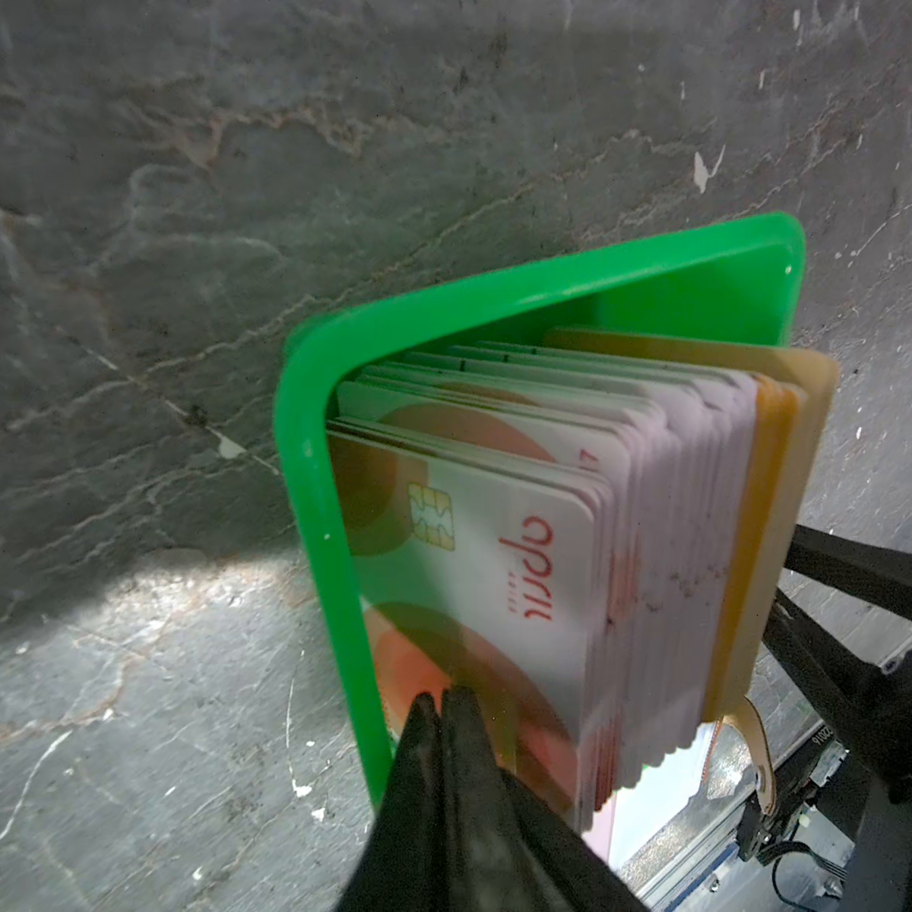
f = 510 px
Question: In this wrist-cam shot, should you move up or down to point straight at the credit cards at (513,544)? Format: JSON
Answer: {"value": "up"}

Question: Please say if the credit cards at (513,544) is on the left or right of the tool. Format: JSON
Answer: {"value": "right"}

